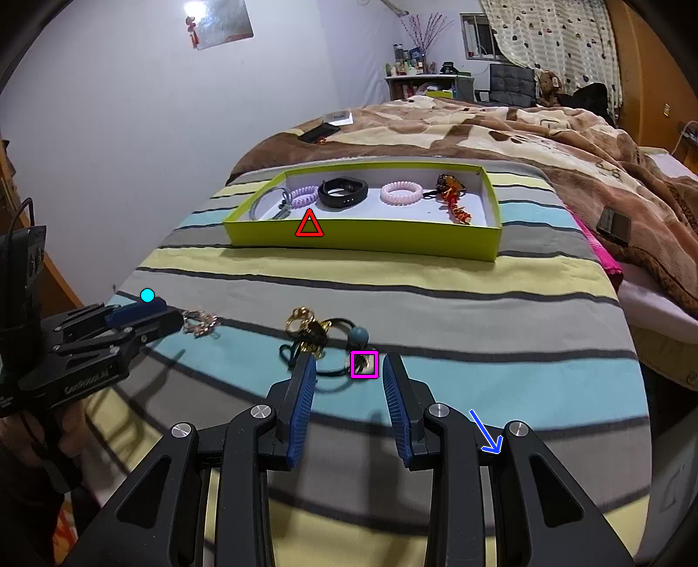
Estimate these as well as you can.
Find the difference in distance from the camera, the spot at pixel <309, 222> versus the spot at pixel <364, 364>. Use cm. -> Roughly 7.6 centimetres farther from the camera.
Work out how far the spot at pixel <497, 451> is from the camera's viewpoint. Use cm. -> 6.1 centimetres from the camera.
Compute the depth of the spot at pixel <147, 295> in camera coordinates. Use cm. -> Its depth is about 26.1 centimetres.
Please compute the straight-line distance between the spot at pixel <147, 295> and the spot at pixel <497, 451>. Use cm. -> I get 35.3 centimetres.
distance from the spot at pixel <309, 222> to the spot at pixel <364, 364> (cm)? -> 13.7 centimetres
